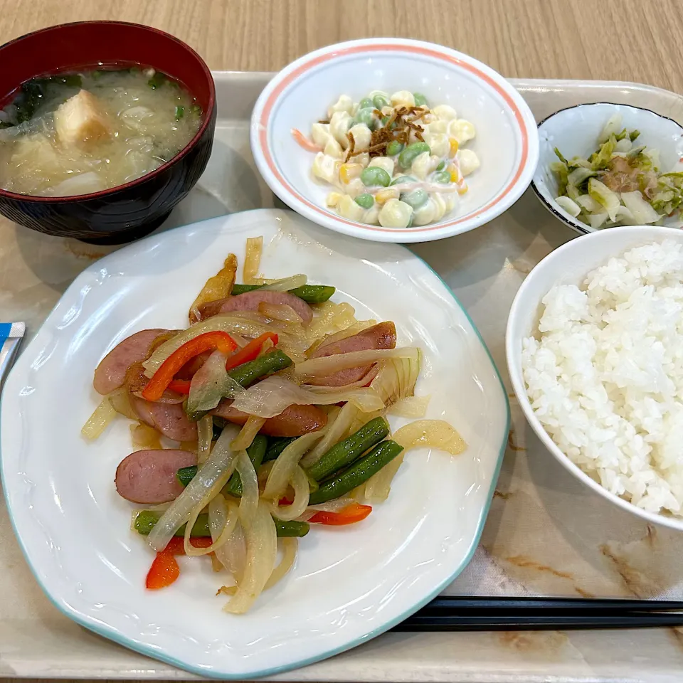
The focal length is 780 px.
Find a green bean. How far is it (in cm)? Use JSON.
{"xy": [205, 528], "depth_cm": 31.6}
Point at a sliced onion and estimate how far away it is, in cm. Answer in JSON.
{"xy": [302, 395], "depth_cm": 32.5}
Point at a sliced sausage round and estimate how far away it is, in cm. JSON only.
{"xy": [279, 422], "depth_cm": 32.3}
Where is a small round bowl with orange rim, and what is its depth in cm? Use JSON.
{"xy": [389, 77], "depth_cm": 44.8}
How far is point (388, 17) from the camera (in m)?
0.541
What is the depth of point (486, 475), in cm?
32.6
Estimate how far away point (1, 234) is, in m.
0.403
